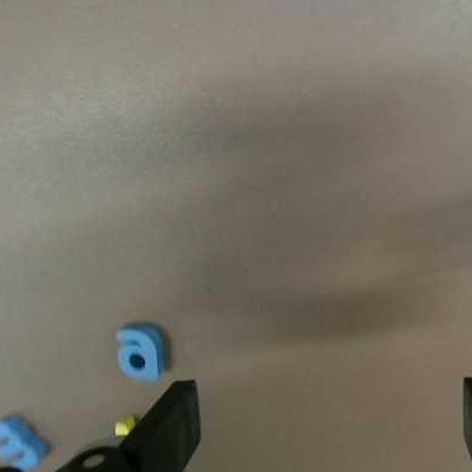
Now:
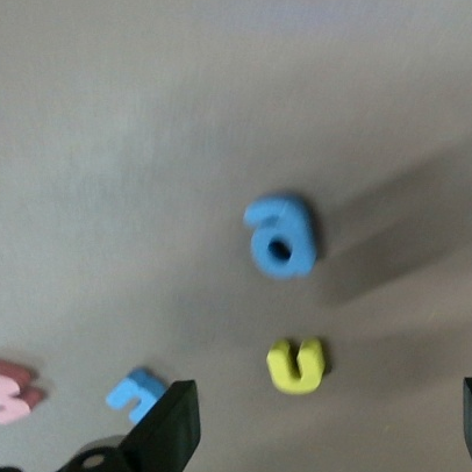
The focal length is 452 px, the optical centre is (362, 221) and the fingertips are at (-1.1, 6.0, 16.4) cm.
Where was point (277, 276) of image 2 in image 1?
[133, 376]
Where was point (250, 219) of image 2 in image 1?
[120, 337]
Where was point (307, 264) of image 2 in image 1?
[155, 374]
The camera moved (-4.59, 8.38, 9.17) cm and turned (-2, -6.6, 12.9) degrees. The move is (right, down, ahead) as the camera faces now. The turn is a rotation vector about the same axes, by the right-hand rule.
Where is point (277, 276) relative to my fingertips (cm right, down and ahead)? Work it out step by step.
Same point in image 1: (133, 376)
Lens distortion: small
Corrected for the turn = (133, 376) rotated by (2, 6.6, -12.9) degrees = (233, 391)
Shift in y = 391 − 276 = 115 px
Pixels from centre = 391 − 221 = 170 px
Depth = (focal length × move down − pixels from centre × move ahead) / shift = (452 × 8.38 − 170 × 9.17) / 115 = (3787.76 − 1558.9) / 115 = 2228.86 / 115 = 19.4 cm
Right of the camera = (x − centre x) × depth / focal length = (277 − 362) × 19.4 / 452 = -3.6 cm
Down from the camera = (y − centre y) × depth / focal length = (276 − 221) × 19.4 / 452 = 2.4 cm
From the fingertips = (right, down, depth) − fingertips = (-3.6, 2.4, 19.4) − (-1.1, 6.0, 16.4) = (-2.5, -3.6, 3.0) cm
Between the fingers? no
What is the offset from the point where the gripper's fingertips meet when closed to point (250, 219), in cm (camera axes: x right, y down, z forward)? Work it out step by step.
Same point in image 1: (120, 337)
Lens distortion: small
Corrected for the turn = (120, 337) rotated by (2, 6.6, -12.9) degrees = (213, 358)
Shift in y = 358 − 219 = 139 px
Pixels from centre = 358 − 221 = 137 px
Depth = (focal length × move down − pixels from centre × move ahead) / shift = (452 × 8.38 − 137 × 9.17) / 139 = (3787.76 − 1256.29) / 139 = 2531.47 / 139 = 18.2 cm
Right of the camera = (x − centre x) × depth / focal length = (250 − 362) × 18.2 / 452 = -4.5 cm
Down from the camera = (y − centre y) × depth / focal length = (219 − 221) × 18.2 / 452 = -0.1 cm
From the fingertips = (right, down, depth) − fingertips = (-4.5, -0.1, 18.2) − (-1.1, 6.0, 16.4) = (-3.4, -6.1, 1.8) cm
Between the fingers? no
